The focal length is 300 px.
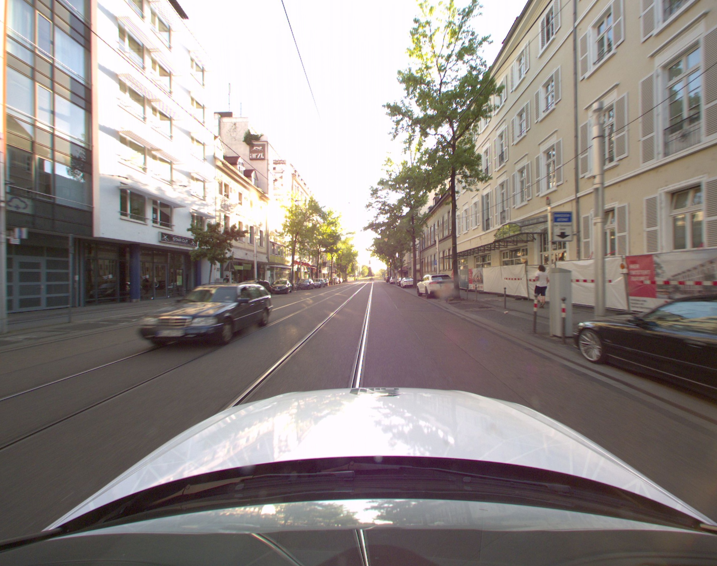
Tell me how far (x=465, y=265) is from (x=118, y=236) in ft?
96.1

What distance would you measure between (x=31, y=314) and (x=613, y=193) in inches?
953

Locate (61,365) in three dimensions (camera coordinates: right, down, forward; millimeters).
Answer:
(-5420, 1480, 5786)

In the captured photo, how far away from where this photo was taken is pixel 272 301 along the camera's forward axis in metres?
10.4

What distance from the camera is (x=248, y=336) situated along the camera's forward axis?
7.88 metres

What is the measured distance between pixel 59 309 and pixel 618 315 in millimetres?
21443

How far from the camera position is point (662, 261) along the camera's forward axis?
27.0 ft

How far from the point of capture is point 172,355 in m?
6.39

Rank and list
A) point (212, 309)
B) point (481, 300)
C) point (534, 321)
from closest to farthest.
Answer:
point (212, 309) < point (534, 321) < point (481, 300)

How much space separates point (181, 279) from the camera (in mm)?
26741

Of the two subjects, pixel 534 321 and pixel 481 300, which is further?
pixel 481 300

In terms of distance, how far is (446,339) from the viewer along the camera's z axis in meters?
7.23

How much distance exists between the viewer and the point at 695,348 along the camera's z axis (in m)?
3.51

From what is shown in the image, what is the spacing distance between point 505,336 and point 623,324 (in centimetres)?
307

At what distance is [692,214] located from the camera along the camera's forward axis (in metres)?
8.34

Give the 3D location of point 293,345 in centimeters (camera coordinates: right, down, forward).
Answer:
(-146, 140, 693)

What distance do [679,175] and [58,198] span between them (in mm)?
23788

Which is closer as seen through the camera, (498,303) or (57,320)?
(57,320)

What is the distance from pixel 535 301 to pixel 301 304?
12779mm

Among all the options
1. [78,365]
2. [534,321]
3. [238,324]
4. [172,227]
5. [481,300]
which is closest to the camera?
[78,365]

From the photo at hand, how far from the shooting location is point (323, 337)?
7719 mm

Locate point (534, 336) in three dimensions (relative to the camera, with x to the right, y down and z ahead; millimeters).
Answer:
(4488, 1344, 7468)
